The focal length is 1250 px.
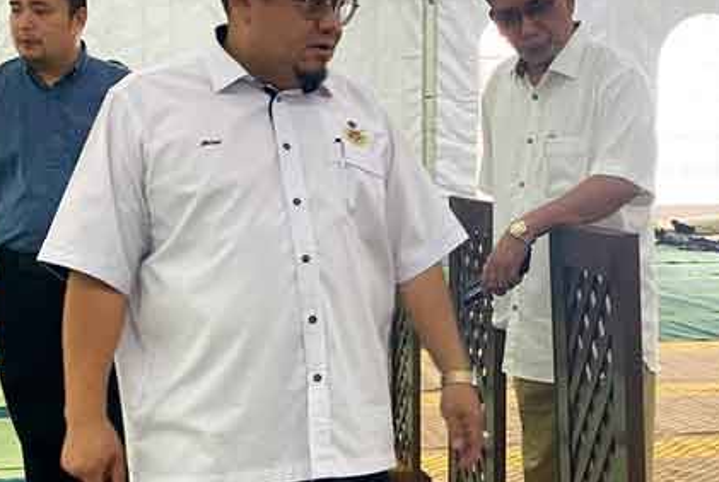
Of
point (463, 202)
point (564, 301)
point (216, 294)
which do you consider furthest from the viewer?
point (463, 202)

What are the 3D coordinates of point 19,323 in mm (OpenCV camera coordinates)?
(-768, 193, 2965)

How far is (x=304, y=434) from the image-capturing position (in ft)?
5.70

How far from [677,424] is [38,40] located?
3142mm

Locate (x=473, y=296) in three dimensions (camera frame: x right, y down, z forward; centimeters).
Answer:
(26, 12, 280)

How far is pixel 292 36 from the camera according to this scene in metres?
1.74

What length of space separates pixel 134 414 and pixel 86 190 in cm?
32

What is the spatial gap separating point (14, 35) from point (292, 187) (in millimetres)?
1517

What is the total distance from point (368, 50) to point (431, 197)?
1021cm

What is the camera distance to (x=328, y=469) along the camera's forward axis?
1.73m

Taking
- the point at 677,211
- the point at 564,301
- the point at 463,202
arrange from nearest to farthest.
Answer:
the point at 564,301 → the point at 463,202 → the point at 677,211

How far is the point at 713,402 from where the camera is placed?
5457 mm

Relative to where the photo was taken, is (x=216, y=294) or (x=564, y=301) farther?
(x=564, y=301)

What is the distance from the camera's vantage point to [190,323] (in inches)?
68.3

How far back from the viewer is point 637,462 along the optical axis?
2.01 meters

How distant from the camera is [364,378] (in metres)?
1.79

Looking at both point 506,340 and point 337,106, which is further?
point 506,340

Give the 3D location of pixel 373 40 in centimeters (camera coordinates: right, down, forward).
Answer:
(15, -188, 1198)

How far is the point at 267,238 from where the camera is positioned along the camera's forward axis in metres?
1.73

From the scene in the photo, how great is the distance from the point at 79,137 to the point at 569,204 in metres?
1.19

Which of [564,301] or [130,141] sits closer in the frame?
[130,141]

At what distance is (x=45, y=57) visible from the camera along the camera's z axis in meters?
2.97

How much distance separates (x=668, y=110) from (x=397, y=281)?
805 inches
